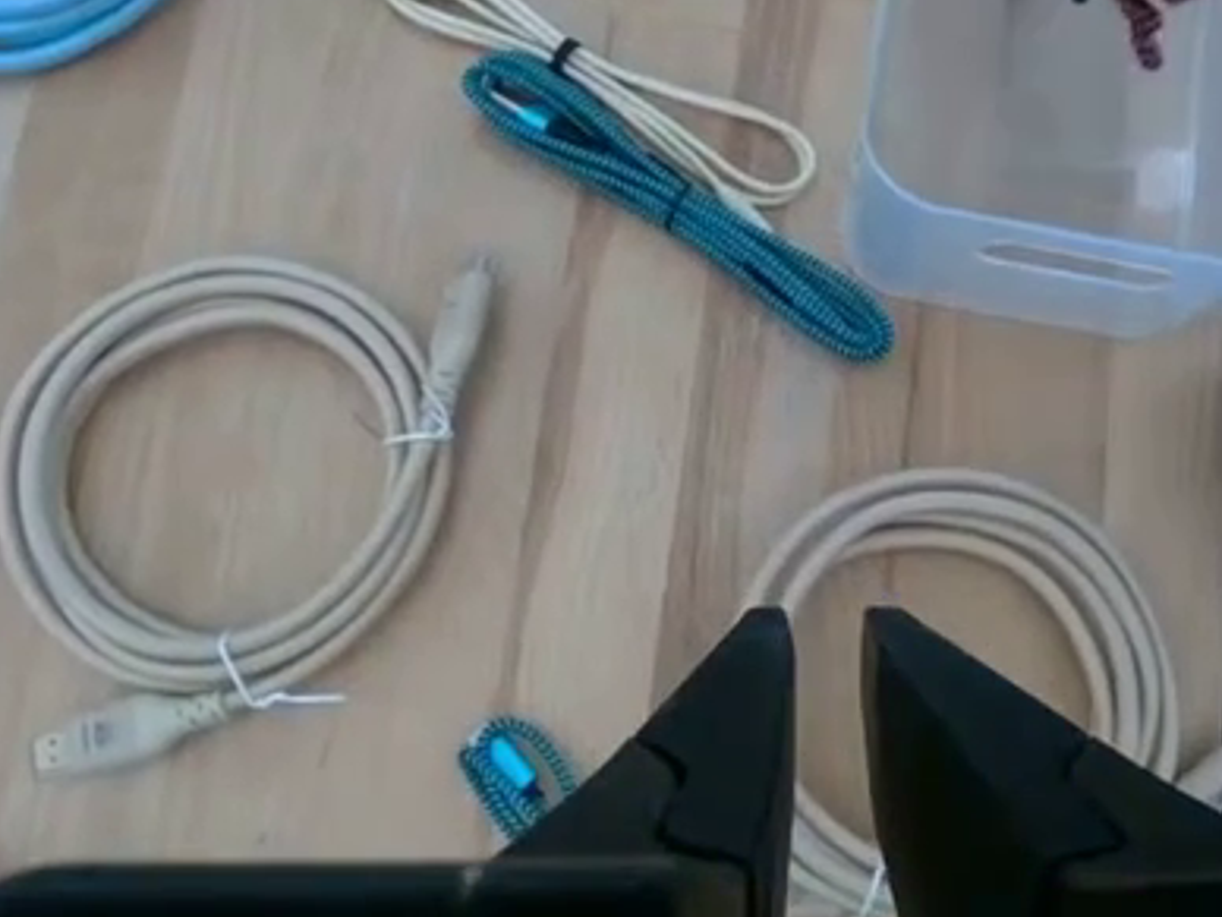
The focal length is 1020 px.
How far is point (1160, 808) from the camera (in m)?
0.064
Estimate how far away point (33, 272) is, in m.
0.329
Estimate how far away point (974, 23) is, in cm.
36.8
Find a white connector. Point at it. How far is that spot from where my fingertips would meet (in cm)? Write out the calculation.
Where the fingertips would meet: pixel (821, 643), depth ≈ 11.0 cm
White connector: pixel (121, 735), depth ≈ 29.3 cm
Ahead = object depth - fingertip depth = 29.3 - 11.0 = 18.3 cm
Right of the fingertips ≈ -18.6 cm
Down from the fingertips ≈ 6.0 cm
Distance = sqrt(ahead^2 + right^2 + down^2) = sqrt(18.3^2 + (-18.6)^2 + 6.0^2) = 26.8 cm
